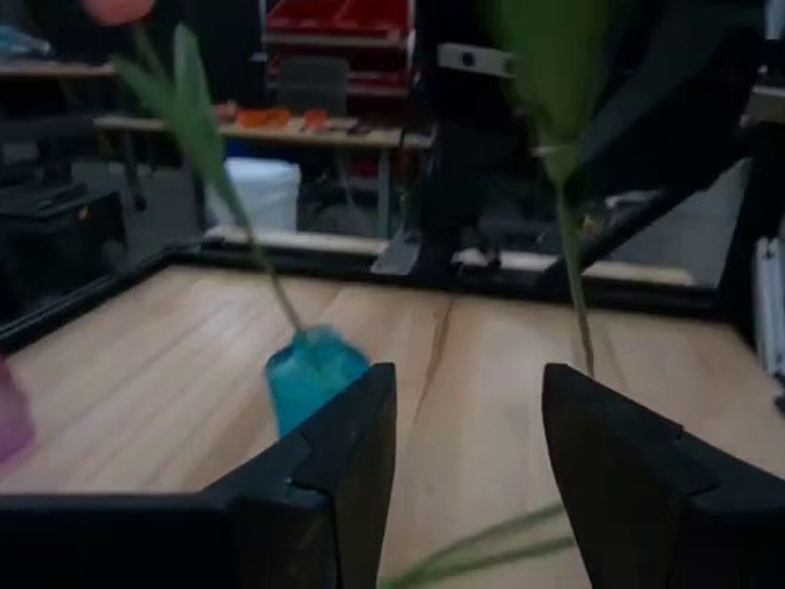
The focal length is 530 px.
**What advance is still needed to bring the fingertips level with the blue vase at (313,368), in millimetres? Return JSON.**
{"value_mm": 210}

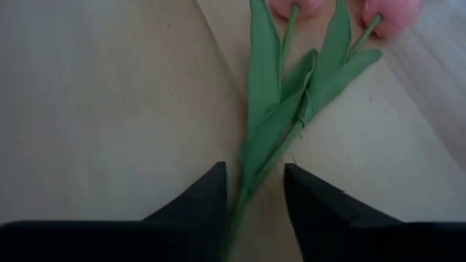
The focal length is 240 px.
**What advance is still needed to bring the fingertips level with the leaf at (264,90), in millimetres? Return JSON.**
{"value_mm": 28}

